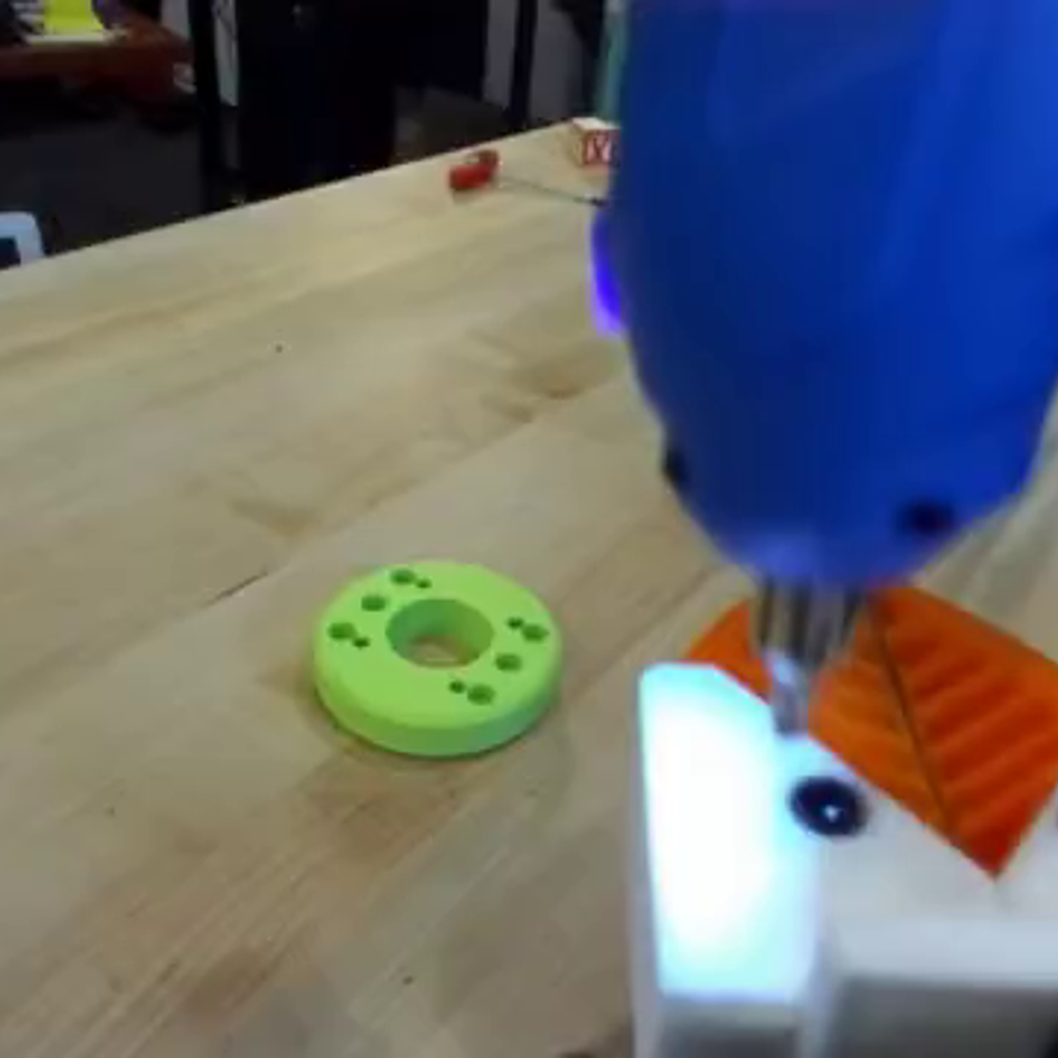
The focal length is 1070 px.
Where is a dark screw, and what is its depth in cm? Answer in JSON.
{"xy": [827, 806], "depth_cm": 11.8}
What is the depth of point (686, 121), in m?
0.082
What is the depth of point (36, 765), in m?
0.342
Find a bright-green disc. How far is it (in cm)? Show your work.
Pixel: (436, 659)
Edge pixels: (316, 645), (558, 672)
Span in the image = √((558 - 316)² + (672 - 645)²) = 244 px
Physical span ≈ 8.5 cm
Depth = focal length · physical span / span in the image = 1070 · 8.5 / 244 = 37.3 cm
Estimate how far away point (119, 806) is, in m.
0.333
